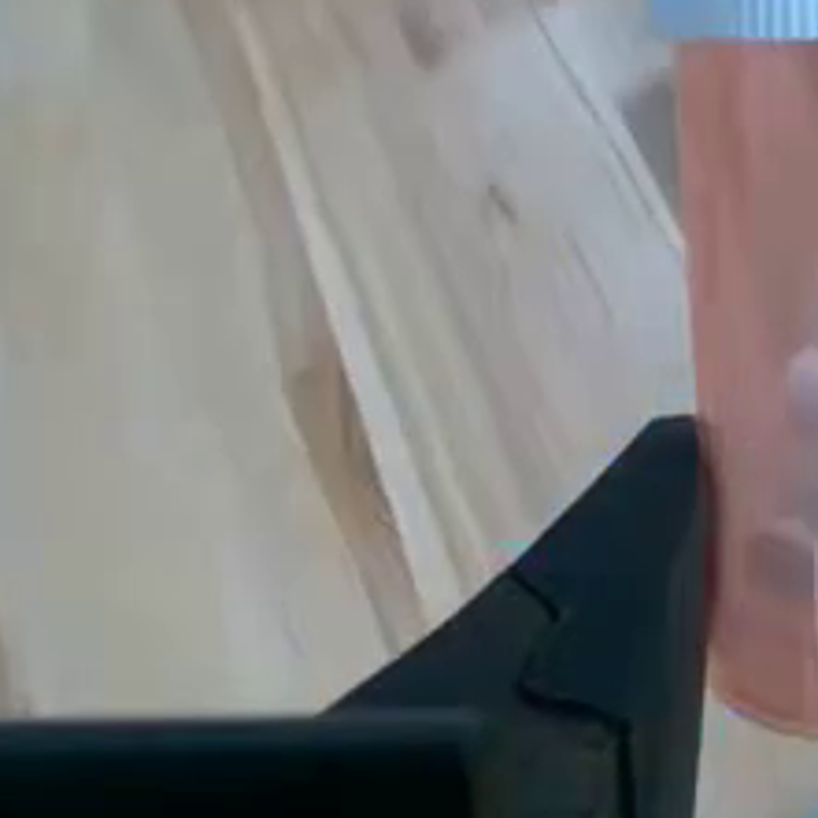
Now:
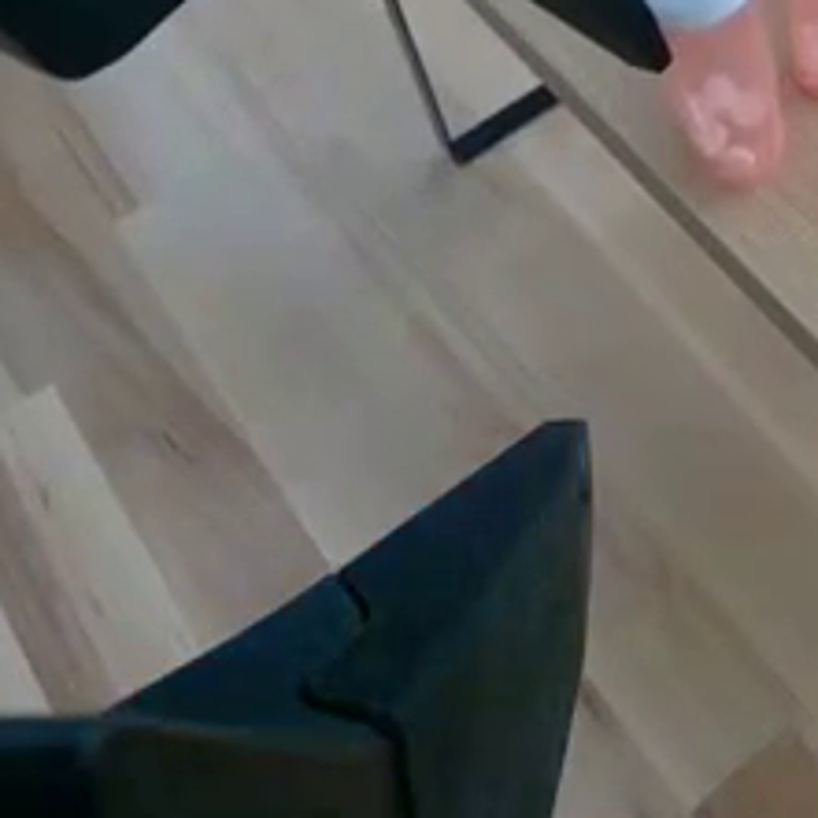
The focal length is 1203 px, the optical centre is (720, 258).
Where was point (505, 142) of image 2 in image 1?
out of view
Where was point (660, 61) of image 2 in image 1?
out of view
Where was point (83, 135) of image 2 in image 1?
out of view
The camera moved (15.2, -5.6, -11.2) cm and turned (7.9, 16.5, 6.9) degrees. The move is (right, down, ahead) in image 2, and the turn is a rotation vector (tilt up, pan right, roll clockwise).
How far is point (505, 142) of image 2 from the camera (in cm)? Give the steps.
Same point in image 1: out of view, so can't triangulate
Estimated depth ≈ 46.2 cm
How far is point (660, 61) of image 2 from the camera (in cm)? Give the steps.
Same point in image 1: out of view, so can't triangulate
Estimated depth ≈ 22.8 cm
